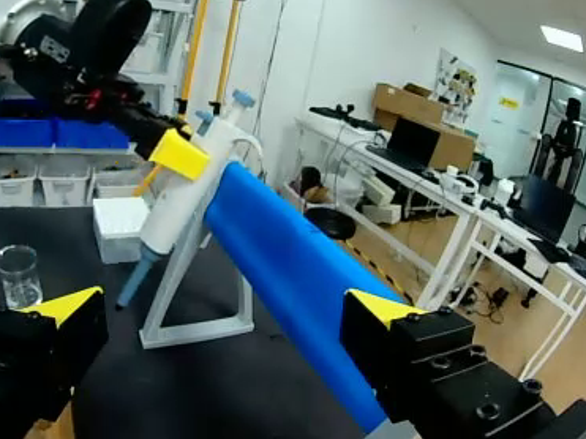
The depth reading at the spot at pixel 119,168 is 2.0 metres.
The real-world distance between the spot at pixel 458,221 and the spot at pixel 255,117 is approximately 1.8 metres.
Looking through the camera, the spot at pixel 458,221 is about 1.6 metres away.
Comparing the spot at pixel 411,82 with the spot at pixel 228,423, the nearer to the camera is the spot at pixel 228,423.
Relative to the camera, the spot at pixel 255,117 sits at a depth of 2.6 metres.
